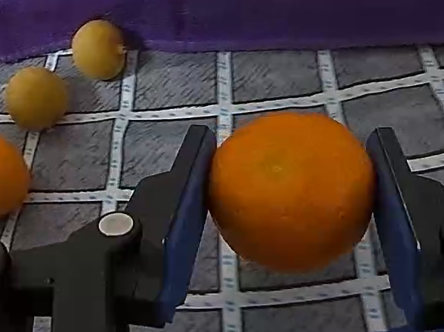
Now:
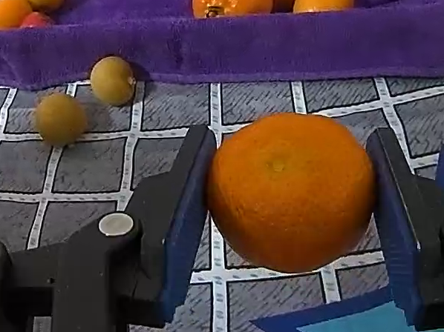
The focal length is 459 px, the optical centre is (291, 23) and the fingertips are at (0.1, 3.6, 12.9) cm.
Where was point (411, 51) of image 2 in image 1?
out of view
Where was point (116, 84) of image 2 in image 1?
[103, 54]
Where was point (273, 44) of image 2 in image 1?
[294, 3]
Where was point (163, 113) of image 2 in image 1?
[160, 88]
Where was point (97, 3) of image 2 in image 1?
out of view
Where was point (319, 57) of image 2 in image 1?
[351, 20]
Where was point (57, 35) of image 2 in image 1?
out of view
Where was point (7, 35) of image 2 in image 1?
out of view
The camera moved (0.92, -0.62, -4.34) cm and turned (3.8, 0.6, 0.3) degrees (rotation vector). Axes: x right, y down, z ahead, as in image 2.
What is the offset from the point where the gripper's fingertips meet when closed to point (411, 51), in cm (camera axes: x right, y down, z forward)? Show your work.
Match in image 1: out of view, so can't triangulate
Depth by eye: about 22.4 cm
Right of the camera = (x - centre x) * depth / focal length = (411 - 291) * 22.4 / 459 = 5.9 cm
Down from the camera = (y - centre y) * depth / focal length = (51 - 23) * 22.4 / 459 = 1.4 cm
Offset = (right, down, depth) - fingertips = (5.9, 1.4, 22.4) - (0.1, 3.6, 12.9) = (5.8, -2.2, 9.5) cm
Between the fingers? no
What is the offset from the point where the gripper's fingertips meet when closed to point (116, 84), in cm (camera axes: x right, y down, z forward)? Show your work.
Match in image 1: (103, 54)
Lens distortion: large, but it has little effect on this depth
Corrected for the turn = (103, 54) rotated by (-3.8, -0.6, -0.3) degrees = (96, 86)
Shift in x = 96 - 116 = -20 px
Pixels from centre = 96 - 291 = -195 px
Depth = (focal length * move right - pixels from centre * move ahead) / shift = (459 * 0.92 - (-195) * (-4.34)) / (-20) = (422.28 - 846.3) / (-20) = -424.02 / (-20) = 21.2 cm
Right of the camera: about -8.6 cm
Down from the camera: about 3.0 cm
Offset = (right, down, depth) - fingertips = (-8.6, 3.0, 21.2) - (0.1, 3.6, 12.9) = (-8.7, -0.6, 8.3) cm
Between the fingers? no
